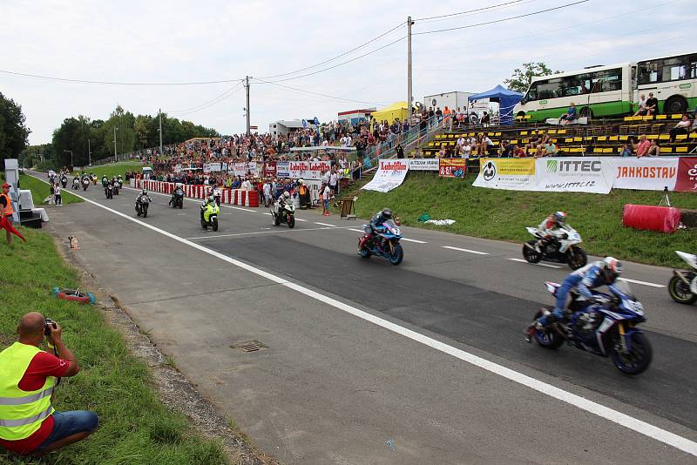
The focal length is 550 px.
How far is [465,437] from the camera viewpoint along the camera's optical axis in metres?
4.95

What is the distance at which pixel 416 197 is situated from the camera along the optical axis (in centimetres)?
2592

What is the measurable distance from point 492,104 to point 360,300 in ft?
94.5

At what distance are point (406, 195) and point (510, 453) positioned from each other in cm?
2246

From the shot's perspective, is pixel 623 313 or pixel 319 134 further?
pixel 319 134

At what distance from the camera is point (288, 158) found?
41.2 m

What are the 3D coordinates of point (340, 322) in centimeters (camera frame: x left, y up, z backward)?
(13, -142, -869)

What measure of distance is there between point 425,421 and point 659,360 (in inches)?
138

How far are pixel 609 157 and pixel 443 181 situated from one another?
27.5 ft

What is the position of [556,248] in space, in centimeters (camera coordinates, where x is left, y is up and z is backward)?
(-491, -38, -1307)

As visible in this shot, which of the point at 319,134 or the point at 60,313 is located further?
the point at 319,134

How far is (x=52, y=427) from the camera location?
397 centimetres

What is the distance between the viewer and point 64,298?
28.8 ft

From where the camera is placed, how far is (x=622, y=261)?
14234 mm

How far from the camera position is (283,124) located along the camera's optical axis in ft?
199

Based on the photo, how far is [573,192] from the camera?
19.8m

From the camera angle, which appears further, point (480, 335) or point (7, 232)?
point (7, 232)

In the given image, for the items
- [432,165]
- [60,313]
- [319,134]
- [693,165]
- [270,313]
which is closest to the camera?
[60,313]

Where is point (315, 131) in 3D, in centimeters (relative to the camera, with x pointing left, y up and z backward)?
(278, 856, -4706)

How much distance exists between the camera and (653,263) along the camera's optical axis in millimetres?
13859

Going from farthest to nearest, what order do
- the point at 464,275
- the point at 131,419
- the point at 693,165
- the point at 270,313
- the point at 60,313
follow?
the point at 693,165, the point at 464,275, the point at 270,313, the point at 60,313, the point at 131,419

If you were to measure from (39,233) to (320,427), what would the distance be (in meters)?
16.1

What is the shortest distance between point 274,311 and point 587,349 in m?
4.95
